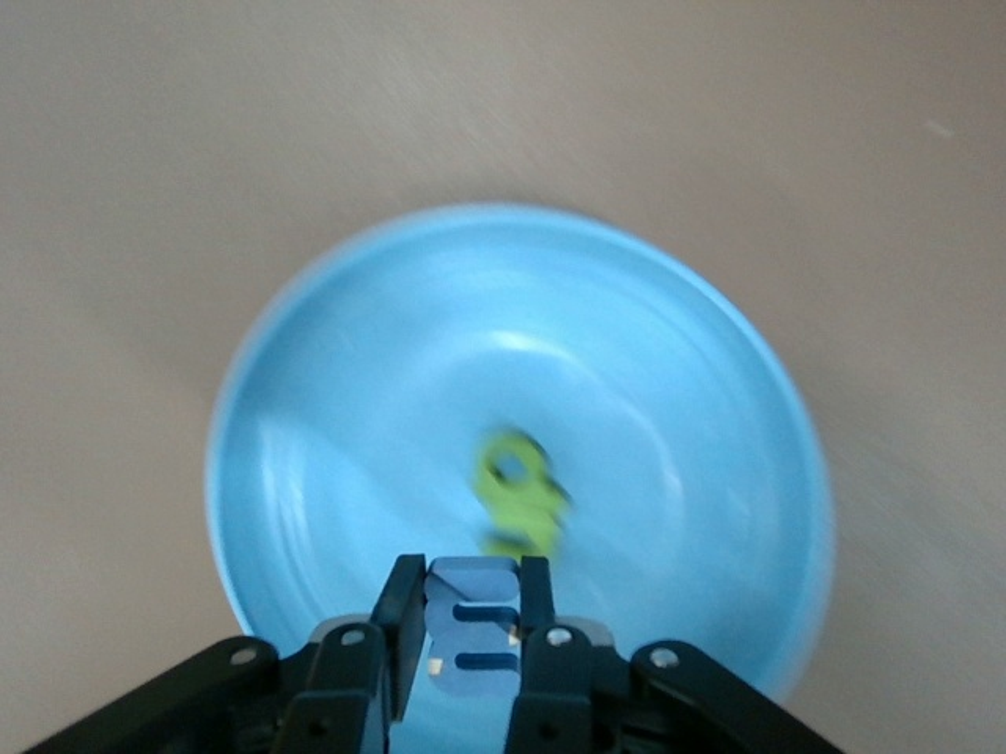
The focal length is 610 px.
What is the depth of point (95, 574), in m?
0.253
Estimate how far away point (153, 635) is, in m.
0.253
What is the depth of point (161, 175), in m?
0.222
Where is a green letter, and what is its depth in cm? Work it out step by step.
Pixel: (521, 490)
Endpoints: (478, 500), (562, 488)
Size in the image = sqrt((562 - 478)^2 + (500 - 488)^2) = 85 px
Physical size ≈ 2.9 cm
Distance = focal length * physical size / size in the image = 610 * 2.9 / 85 = 20.8 cm
